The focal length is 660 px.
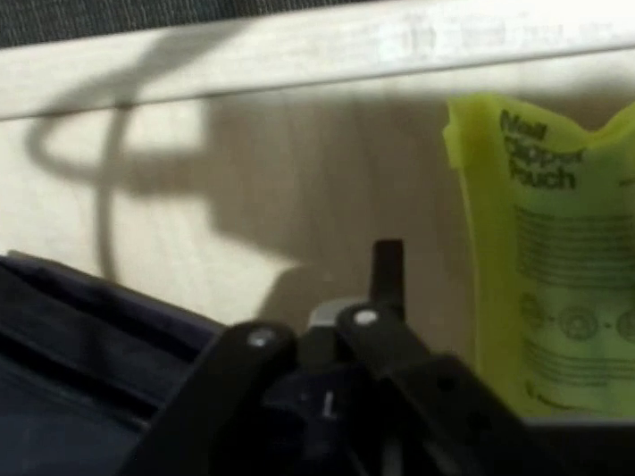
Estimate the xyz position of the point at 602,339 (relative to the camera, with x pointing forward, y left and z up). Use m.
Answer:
(0.158, -0.071, -0.026)

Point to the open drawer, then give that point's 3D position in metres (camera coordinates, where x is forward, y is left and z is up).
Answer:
(408, 44), at (0.166, -0.023, 0.050)

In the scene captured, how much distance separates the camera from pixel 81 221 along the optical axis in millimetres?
210

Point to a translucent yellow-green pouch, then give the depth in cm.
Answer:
[578, 246], 15.1 cm

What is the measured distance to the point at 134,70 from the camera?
0.619ft

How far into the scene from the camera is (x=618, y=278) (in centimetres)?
15.2

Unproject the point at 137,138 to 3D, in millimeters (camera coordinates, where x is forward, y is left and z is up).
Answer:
(197, 51, 29)

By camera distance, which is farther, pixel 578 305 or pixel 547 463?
pixel 578 305

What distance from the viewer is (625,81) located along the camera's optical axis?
156 mm

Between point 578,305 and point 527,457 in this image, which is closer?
point 527,457

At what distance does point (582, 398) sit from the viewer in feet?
0.536

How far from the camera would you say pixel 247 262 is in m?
0.202

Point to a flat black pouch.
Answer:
(42, 406)

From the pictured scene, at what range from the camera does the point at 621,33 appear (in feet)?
0.495

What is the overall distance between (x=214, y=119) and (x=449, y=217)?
0.072 m

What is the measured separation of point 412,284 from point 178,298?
2.88 inches

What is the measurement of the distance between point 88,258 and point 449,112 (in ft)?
0.399

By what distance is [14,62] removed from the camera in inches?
7.72

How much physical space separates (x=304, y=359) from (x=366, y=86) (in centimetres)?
8.4

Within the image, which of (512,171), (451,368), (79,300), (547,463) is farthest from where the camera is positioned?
(79,300)
